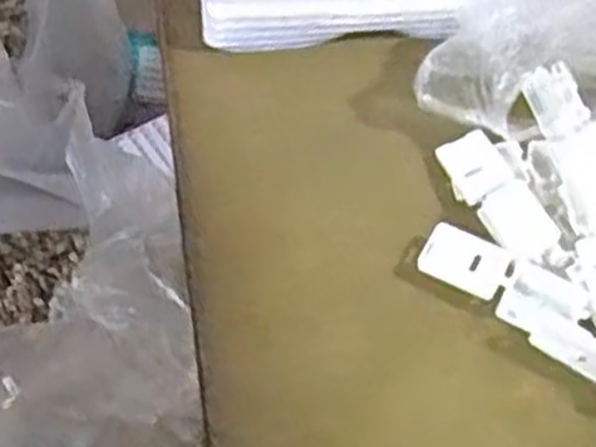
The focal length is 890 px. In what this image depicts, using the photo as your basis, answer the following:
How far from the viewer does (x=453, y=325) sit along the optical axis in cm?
29.5

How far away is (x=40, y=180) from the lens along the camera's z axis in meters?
0.81

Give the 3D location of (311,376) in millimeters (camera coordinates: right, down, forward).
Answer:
(4, 48, 283)

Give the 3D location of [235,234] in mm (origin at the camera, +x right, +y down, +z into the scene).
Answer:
(-21, 4, 307)

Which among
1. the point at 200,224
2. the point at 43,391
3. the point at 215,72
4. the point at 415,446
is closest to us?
the point at 415,446

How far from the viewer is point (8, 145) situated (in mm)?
778

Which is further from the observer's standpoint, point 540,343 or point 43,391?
point 43,391

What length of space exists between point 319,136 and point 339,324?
0.07 metres

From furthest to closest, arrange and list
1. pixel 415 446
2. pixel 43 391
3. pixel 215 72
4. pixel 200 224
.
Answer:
pixel 43 391
pixel 215 72
pixel 200 224
pixel 415 446

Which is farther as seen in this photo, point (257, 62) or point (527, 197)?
point (257, 62)

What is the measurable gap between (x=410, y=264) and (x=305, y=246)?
3.7 cm

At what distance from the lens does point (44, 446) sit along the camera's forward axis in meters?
0.75

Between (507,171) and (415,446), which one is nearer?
(415,446)

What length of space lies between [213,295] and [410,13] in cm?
14.2

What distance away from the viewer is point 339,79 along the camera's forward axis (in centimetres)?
34.6

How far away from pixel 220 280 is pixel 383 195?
0.07m

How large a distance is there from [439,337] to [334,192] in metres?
0.07

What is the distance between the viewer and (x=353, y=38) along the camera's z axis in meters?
0.35

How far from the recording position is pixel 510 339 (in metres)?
0.29

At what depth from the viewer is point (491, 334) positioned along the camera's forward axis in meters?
0.29

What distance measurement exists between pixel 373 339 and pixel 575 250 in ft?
0.24

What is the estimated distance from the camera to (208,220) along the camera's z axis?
306 millimetres

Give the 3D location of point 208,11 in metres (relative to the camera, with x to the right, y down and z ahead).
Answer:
(-0.033, -0.079, 0.333)
